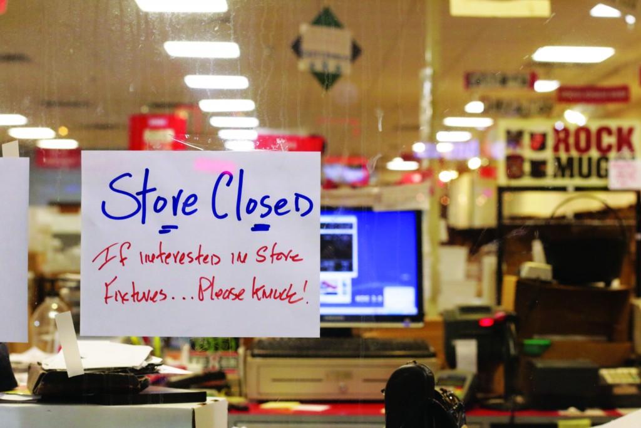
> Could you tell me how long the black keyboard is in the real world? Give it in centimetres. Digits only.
40
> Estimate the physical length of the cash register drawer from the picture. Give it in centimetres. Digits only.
42
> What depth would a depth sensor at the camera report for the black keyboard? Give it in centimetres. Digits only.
228
